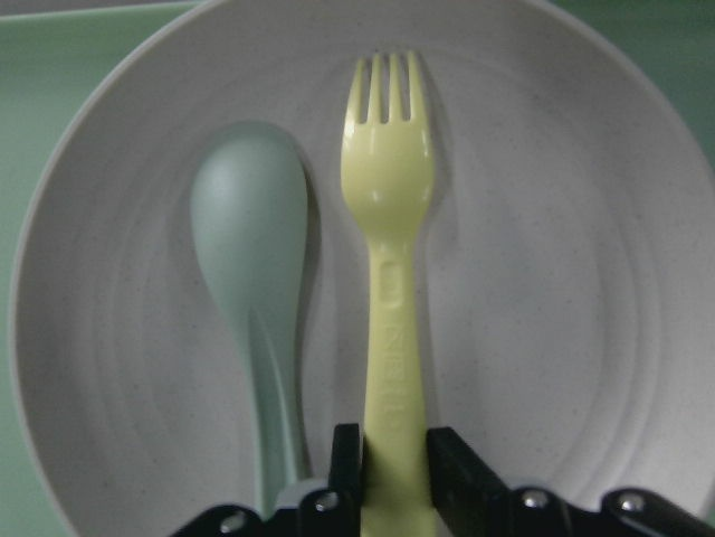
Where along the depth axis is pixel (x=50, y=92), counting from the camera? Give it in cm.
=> 18.2 centimetres
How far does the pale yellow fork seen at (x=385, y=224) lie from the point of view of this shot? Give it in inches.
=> 6.0 inches
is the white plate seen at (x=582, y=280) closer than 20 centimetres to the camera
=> yes
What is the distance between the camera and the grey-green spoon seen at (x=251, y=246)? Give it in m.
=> 0.156 metres
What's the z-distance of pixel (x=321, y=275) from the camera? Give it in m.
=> 0.165 metres
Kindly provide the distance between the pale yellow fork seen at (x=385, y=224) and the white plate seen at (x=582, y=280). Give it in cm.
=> 6.3 centimetres
